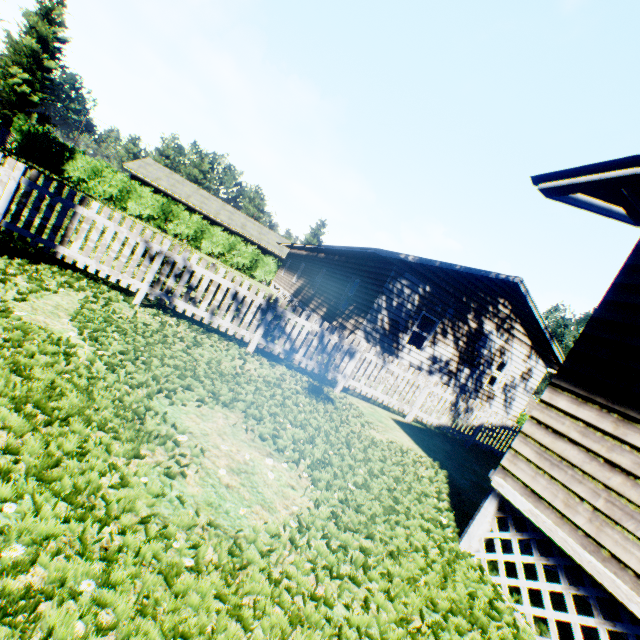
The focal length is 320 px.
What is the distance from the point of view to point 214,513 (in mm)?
2564

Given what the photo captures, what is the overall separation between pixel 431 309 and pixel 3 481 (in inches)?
510

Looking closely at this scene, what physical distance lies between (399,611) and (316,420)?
3018 mm

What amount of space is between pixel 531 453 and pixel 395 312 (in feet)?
29.6

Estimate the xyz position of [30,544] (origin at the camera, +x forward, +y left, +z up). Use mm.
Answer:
(1710, 1547, -1200)

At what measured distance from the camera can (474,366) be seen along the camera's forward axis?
1445cm

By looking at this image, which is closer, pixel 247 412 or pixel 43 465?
pixel 43 465

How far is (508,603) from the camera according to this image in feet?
11.2

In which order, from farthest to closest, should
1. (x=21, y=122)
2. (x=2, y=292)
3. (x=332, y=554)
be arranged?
(x=21, y=122), (x=2, y=292), (x=332, y=554)

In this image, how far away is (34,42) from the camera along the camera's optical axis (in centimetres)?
2425

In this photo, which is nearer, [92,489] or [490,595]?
[92,489]

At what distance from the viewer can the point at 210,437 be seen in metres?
3.50

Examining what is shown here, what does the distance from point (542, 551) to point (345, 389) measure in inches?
227

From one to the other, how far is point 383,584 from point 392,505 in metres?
1.37

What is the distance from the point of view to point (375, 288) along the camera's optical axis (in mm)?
12688

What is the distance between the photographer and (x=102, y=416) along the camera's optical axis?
2840 millimetres

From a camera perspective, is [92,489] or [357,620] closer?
[92,489]

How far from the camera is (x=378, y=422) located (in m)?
7.47

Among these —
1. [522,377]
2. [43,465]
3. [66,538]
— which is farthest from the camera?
[522,377]

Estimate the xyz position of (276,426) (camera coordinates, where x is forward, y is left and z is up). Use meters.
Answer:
(4.39, 0.60, -1.46)

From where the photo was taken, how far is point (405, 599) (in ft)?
8.89

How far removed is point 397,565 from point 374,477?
144 cm

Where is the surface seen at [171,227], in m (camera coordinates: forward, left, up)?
(28.69, 13.31, 8.29)
